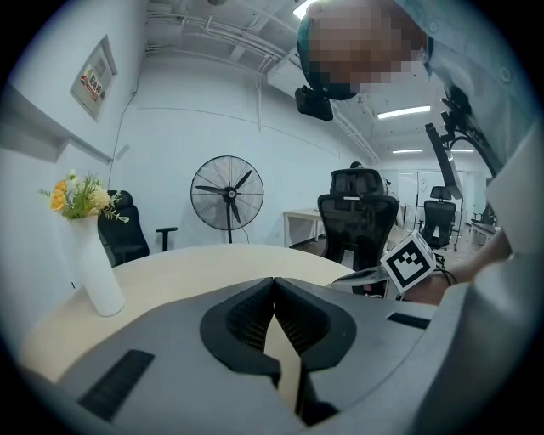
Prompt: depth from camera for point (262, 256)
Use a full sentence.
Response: From the viewpoint of this photo, point (262, 256) is 56.9 centimetres away.

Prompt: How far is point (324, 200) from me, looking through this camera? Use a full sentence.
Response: The camera is separated from point (324, 200) by 92.3 centimetres.

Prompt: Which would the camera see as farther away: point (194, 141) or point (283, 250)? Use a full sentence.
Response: Comparing how far point (194, 141) and point (283, 250) are from the camera, the farther is point (194, 141).

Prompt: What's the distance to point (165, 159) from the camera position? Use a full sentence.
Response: Looking through the camera, point (165, 159) is about 116.0 centimetres away.

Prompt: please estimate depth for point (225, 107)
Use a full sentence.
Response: The distance from the camera to point (225, 107) is 146.7 centimetres.

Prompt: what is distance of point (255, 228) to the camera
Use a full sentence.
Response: In this image, the depth of point (255, 228) is roughly 201.5 centimetres.

